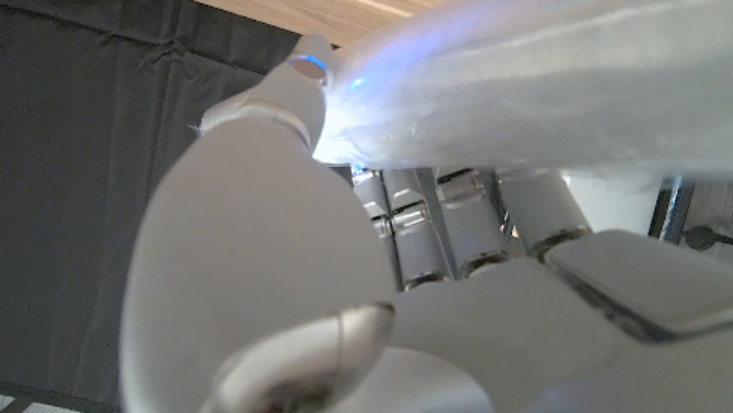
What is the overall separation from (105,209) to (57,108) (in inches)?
8.10

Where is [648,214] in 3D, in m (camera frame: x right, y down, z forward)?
(1.229, 0.028, 1.574)

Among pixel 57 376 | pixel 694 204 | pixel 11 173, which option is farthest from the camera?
pixel 694 204

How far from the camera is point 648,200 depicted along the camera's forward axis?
1558mm

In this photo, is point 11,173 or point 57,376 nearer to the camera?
point 11,173

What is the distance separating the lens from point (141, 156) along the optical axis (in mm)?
658

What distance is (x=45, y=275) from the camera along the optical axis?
674mm

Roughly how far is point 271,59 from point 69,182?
1.598 ft

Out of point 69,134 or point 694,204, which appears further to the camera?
point 694,204

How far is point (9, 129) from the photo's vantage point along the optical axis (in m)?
0.62

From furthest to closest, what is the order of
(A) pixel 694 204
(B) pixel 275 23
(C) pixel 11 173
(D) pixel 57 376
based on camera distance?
(A) pixel 694 204 → (D) pixel 57 376 → (C) pixel 11 173 → (B) pixel 275 23

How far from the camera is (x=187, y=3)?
1.997 feet

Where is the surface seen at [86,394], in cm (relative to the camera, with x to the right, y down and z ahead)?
(-64.6, 39.7, 72.2)

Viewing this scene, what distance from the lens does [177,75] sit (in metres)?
0.64

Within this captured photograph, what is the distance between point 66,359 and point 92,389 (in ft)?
0.28

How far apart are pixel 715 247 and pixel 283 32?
5.537 feet

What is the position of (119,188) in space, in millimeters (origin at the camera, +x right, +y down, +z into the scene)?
(-525, -35, 663)

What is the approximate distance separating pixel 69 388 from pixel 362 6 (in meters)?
0.96

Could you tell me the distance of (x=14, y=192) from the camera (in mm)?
639

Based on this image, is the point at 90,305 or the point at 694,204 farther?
the point at 694,204

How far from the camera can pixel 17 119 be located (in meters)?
0.62

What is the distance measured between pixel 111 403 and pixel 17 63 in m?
0.70

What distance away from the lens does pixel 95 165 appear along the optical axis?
649mm
